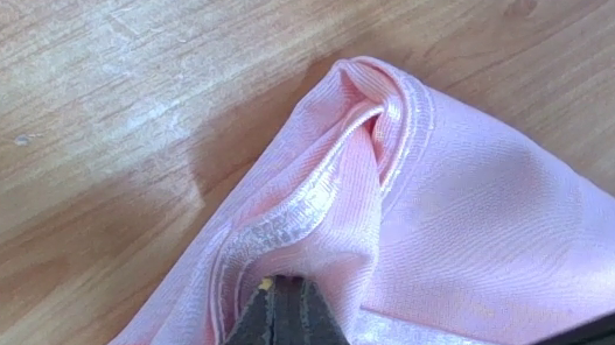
- If you measured from the camera, would the point at <398, 297> or the point at <134, 110> be closer?
- The point at <134, 110>.
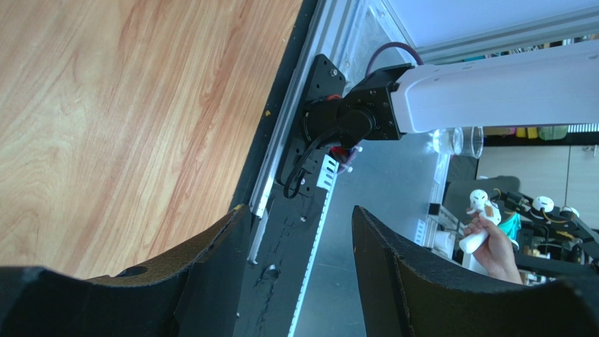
- If you measured from the camera, would the point at <38, 212> or the point at <338, 48> be closer?
- The point at <38, 212>.
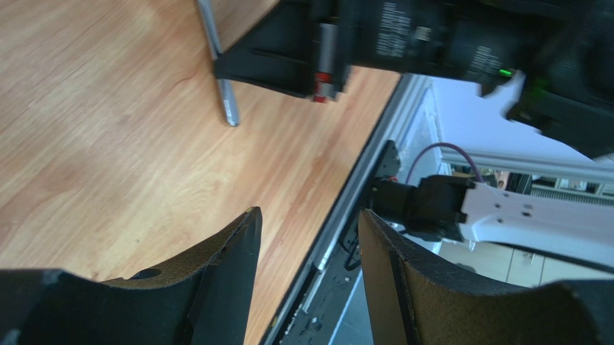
- If you measured from the camera, would the point at <291, 217> or the point at <72, 264> be closer?
- The point at <72, 264>.
